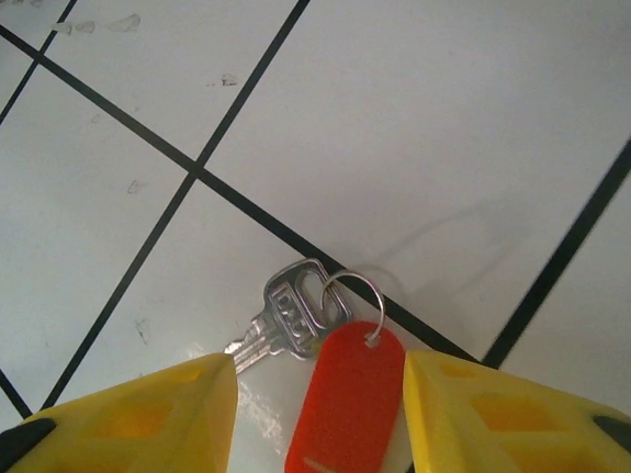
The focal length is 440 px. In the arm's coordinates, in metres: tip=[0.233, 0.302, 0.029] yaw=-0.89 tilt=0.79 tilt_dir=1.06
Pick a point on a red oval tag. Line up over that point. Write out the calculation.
Red oval tag: pixel (344, 396)
Spot straight below the gripper: (342, 367)
Error right in the image: about 0.000 m
Error up in the image: about -0.006 m
Image right, in the arm's axes = (cos(yaw), sin(yaw)) = (cos(-0.89), sin(-0.89)) = (0.629, -0.777)
Image up, in the arm's axes = (-sin(yaw), cos(yaw)) = (0.777, 0.629)
Move = error right * image right + error up * image up = 0.000 * (0.629, -0.777) + (-0.006) * (0.777, 0.629) = (-0.005, -0.004) m
New position = tip + move = (0.233, 0.302) + (-0.005, -0.004) = (0.228, 0.298) m
Distance to move = sqrt((-0.005)^2 + (-0.004)^2) = 0.006 m
Lined up before moving (within 0.02 m)? 0.006 < 0.02, so yes
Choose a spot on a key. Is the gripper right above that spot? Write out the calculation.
Key: pixel (290, 321)
Spot straight below the gripper: (342, 367)
Error right in the image: about -0.015 m
Error up in the image: about 0.012 m
Image right, in the arm's axes = (cos(yaw), sin(yaw)) = (cos(-0.89), sin(-0.89)) = (0.629, -0.777)
Image up, in the arm's axes = (-sin(yaw), cos(yaw)) = (0.777, 0.629)
Move = error right * image right + error up * image up = -0.015 * (0.629, -0.777) + 0.012 * (0.777, 0.629) = (0.000, 0.019) m
New position = tip + move = (0.233, 0.302) + (0.000, 0.019) = (0.233, 0.321) m
Distance to move = sqrt(0.000^2 + 0.019^2) = 0.019 m
Lined up (within 0.02 m)? 0.019 < 0.02, so yes
